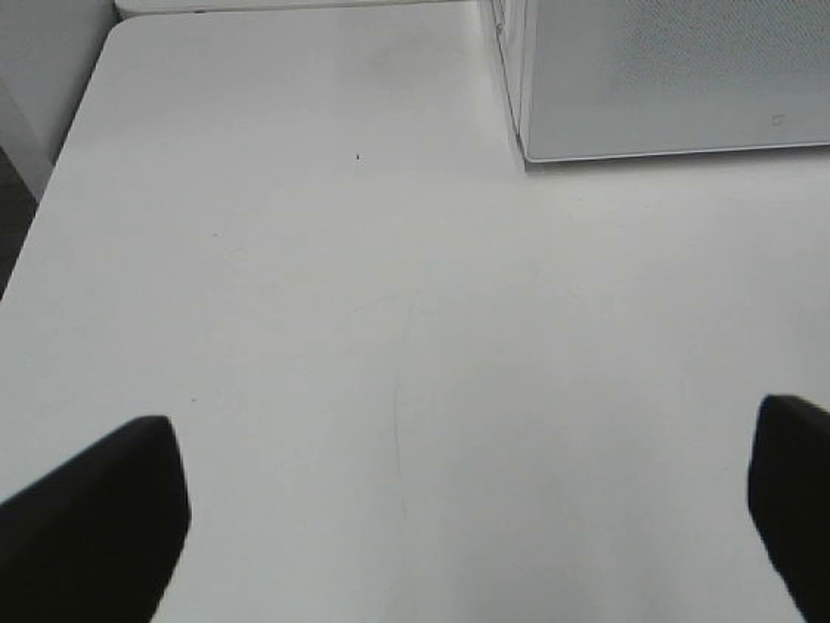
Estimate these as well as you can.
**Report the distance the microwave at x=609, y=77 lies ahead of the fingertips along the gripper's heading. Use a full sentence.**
Along the gripper's pointing direction, the microwave at x=609, y=77 lies ahead of the fingertips by 39.6 cm.

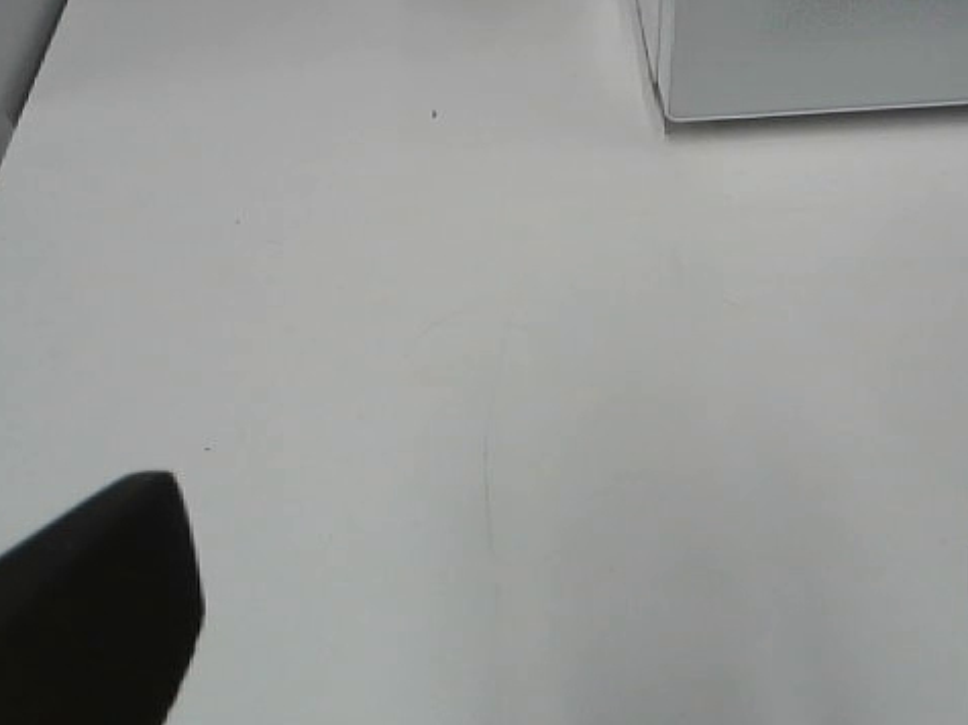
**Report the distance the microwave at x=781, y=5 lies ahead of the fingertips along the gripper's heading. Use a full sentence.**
Along the gripper's pointing direction, the microwave at x=781, y=5 lies ahead of the fingertips by 39.6 cm.

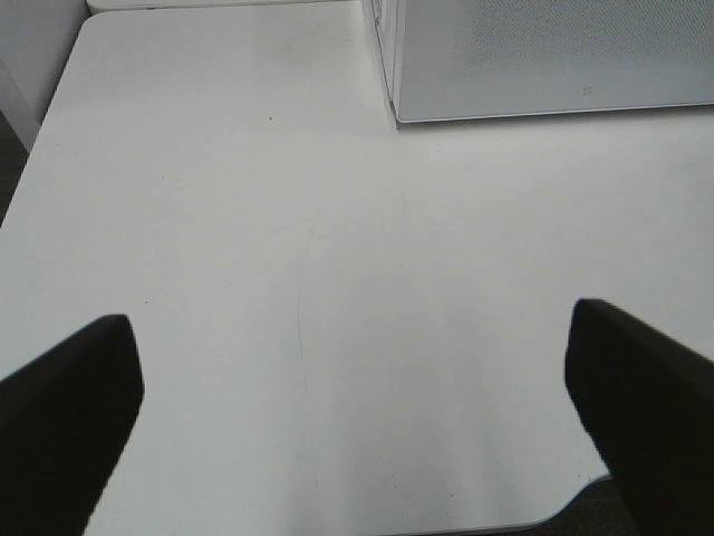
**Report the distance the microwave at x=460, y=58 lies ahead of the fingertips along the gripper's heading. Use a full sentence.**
Along the gripper's pointing direction, the microwave at x=460, y=58 lies ahead of the fingertips by 39.5 cm.

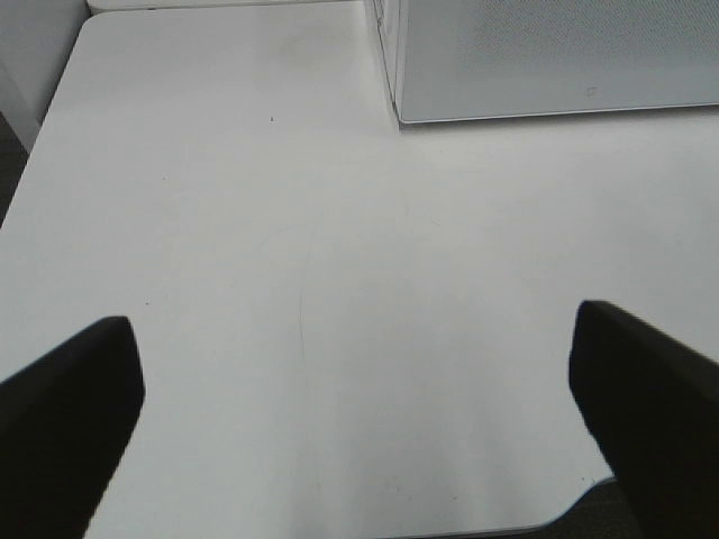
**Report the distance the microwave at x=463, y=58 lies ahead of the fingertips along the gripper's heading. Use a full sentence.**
Along the gripper's pointing direction, the microwave at x=463, y=58 lies ahead of the fingertips by 39.6 cm.

